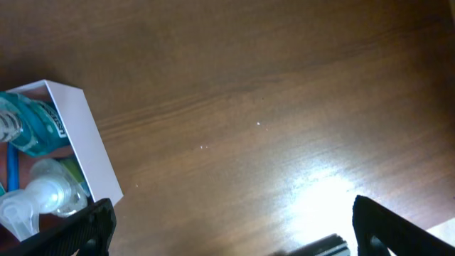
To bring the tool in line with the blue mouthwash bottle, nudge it left.
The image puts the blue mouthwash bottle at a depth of 24.6cm.
